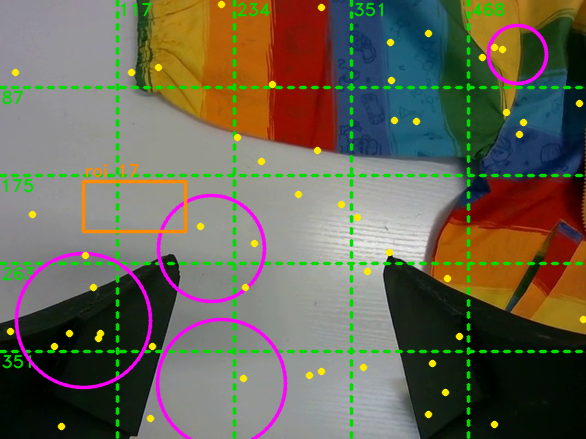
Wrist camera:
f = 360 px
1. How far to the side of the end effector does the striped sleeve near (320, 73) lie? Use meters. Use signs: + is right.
0.031
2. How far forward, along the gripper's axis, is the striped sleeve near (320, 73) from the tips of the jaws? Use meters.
0.226
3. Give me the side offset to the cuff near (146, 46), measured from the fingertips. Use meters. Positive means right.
-0.116
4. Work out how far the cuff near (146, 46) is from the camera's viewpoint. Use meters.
0.297
